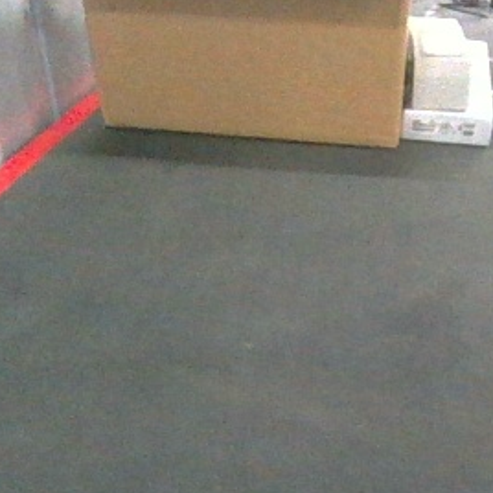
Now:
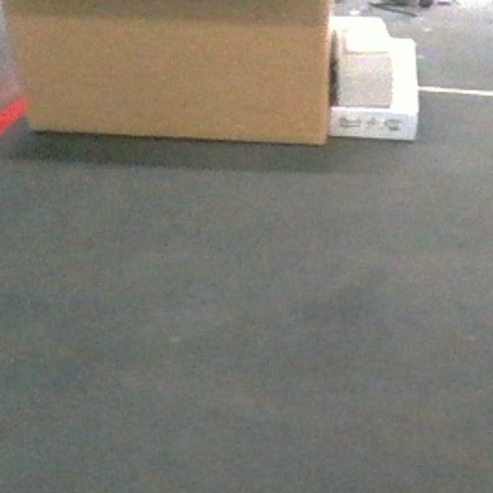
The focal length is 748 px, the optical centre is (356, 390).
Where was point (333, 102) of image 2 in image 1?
[407, 104]
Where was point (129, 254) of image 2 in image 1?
[201, 255]
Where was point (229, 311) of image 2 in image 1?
[301, 318]
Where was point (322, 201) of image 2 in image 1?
[395, 206]
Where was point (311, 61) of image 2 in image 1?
[388, 63]
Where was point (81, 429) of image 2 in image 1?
[154, 435]
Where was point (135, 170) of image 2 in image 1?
[207, 168]
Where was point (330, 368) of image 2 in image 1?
[406, 382]
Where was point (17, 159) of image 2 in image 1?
[91, 154]
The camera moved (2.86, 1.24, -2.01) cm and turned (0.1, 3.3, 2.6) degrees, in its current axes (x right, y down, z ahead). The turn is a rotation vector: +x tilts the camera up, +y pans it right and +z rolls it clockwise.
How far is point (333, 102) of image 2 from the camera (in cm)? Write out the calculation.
Match in image 1: (407, 104)
Lens distortion: small
With the camera's turn undone = (407, 104) rotated by (-0.1, -3.3, -2.6) degrees = (351, 105)
Parallax in x = 351 - 333 = 18 px
Pixels from centre = 351 - 356 = -5 px
Depth = (focal length * move right - pixels from centre * move ahead) / parallax = (748 * 2.86 - (-5) * (-2.01)) / 18 = (2139.28 - 10.05) / 18 = 2129.23 / 18 = 118.3 cm
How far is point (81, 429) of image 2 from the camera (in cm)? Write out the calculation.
Match in image 1: (154, 435)
Lens distortion: small
With the camera's turn undone = (154, 435) rotated by (-0.1, -3.3, -2.6) degrees = (109, 447)
Parallax in x = 109 - 81 = 28 px
Pixels from centre = 109 - 356 = -247 px
Depth = (focal length * move right - pixels from centre * move ahead) / parallax = (748 * 2.86 - (-247) * (-2.01)) / 28 = (2139.28 - 496.47) / 28 = 1642.81 / 28 = 58.7 cm
